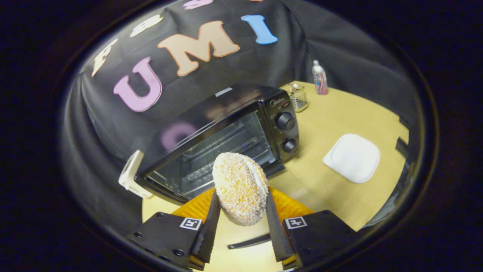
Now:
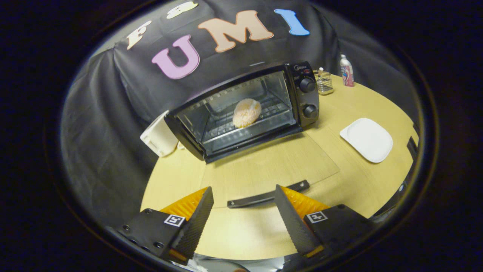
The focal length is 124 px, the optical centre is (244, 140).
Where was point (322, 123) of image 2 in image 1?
[303, 150]
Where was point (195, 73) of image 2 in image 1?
[159, 103]
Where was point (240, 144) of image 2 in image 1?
hidden
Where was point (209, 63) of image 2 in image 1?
[173, 90]
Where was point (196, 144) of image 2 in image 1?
[175, 196]
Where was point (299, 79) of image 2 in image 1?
[276, 116]
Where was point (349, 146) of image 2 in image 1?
[335, 172]
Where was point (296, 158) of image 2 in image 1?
hidden
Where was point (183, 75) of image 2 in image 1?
[147, 107]
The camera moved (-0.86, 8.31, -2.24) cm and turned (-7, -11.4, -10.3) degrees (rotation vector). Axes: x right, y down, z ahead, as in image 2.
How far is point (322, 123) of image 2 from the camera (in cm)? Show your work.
Match in image 1: (303, 150)
Lens distortion: too large to triangulate
Depth by eye ≈ 29.2 cm
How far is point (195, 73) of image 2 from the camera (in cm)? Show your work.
Match in image 1: (159, 103)
Lens distortion: too large to triangulate
Depth by eye ≈ 56.3 cm
